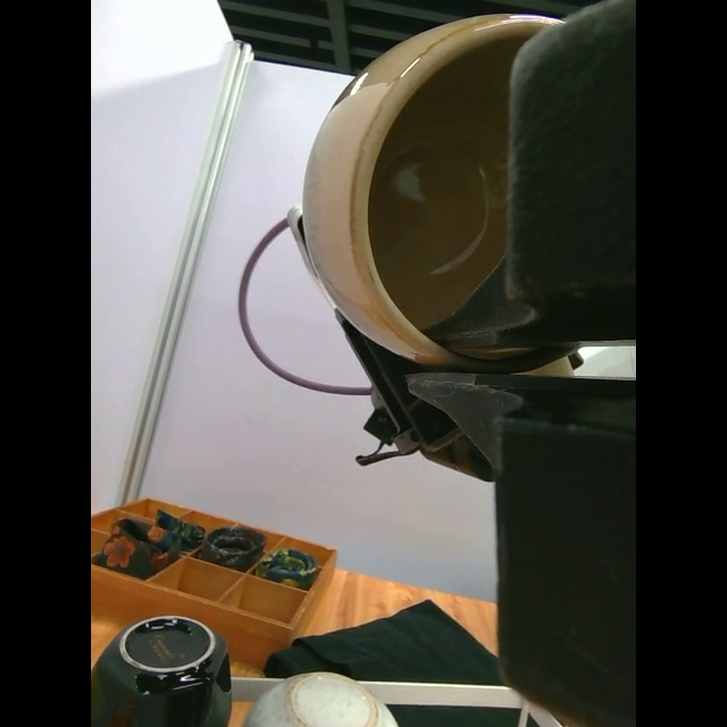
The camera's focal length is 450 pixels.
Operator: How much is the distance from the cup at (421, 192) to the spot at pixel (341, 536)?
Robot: 77.8 cm
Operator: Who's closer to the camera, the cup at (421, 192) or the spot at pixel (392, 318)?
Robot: the spot at pixel (392, 318)
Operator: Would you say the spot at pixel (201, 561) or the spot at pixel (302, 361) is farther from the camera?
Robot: the spot at pixel (302, 361)
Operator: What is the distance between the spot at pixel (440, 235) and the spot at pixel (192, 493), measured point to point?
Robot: 82.0 cm
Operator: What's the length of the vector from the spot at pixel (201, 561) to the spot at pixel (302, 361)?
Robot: 39.8 cm
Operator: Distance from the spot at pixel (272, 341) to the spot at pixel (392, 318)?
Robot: 77.7 cm
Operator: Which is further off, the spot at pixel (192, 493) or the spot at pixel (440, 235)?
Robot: the spot at pixel (192, 493)
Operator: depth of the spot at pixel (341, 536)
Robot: 82.4 cm
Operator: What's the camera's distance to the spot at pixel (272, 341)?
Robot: 86.1 cm
